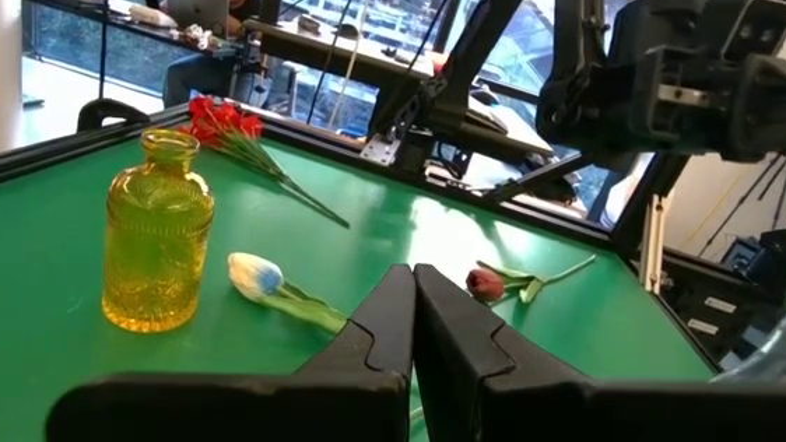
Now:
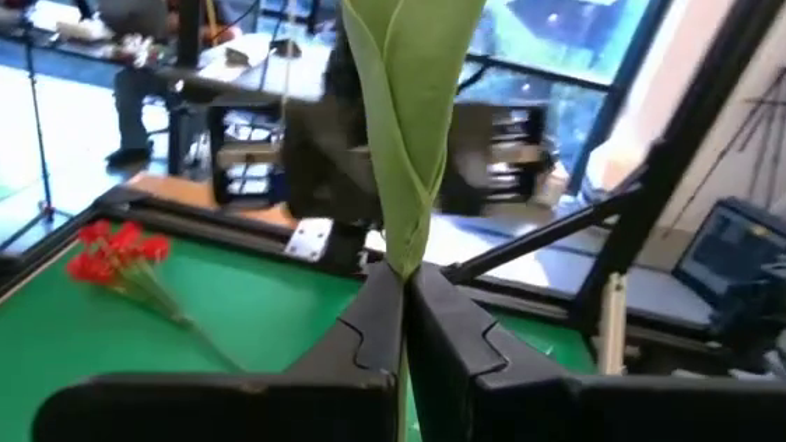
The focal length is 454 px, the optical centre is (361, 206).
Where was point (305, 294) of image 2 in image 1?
[378, 187]
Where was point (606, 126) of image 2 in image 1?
[627, 166]
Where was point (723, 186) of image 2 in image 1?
[745, 227]
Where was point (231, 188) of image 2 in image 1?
moved
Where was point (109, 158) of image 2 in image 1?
hidden
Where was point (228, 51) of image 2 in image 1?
[302, 19]
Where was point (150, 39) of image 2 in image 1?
[210, 32]
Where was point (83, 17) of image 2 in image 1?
[152, 8]
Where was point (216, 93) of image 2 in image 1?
[292, 45]
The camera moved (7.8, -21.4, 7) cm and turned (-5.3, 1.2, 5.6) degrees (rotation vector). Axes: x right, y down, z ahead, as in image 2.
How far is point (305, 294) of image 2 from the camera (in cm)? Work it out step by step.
Same point in image 1: (378, 187)
Lens distortion: small
Corrected for the turn = (378, 187) rotated by (5.3, -1.2, -5.6) degrees = (365, 144)
Parallax in y = 144 - 294 = -150 px
Pixels from centre = 144 - 206 = -62 px
Depth = (focal length × move down - pixels from centre × move ahead) / parallax = (454 × (-21.4) - (-62) × 7) / (-150) = (-9715.6 - (-434)) / (-150) = -9281.6 / (-150) = 61.9 cm
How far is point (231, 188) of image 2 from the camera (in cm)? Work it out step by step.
Same point in image 1: it moved, so can't triangulate
Depth ≈ 23.0 cm
